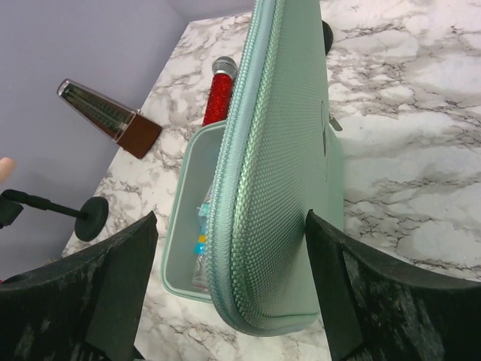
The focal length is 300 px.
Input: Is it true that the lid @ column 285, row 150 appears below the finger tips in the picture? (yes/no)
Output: No
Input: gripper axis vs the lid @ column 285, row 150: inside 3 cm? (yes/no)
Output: No
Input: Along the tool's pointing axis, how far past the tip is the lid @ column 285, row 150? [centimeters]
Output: Approx. 1.7 cm
